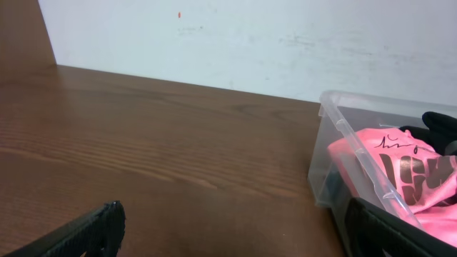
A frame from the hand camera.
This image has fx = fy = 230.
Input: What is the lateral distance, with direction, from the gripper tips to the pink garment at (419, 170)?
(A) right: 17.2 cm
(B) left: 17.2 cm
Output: (A)
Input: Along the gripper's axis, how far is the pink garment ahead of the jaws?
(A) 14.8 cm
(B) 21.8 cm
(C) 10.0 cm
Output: (C)
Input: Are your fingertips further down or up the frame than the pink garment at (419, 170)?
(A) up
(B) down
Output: (B)
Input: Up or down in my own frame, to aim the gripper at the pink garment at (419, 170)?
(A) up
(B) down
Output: (B)
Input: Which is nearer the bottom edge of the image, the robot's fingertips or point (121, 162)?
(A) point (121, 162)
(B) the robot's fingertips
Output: (B)
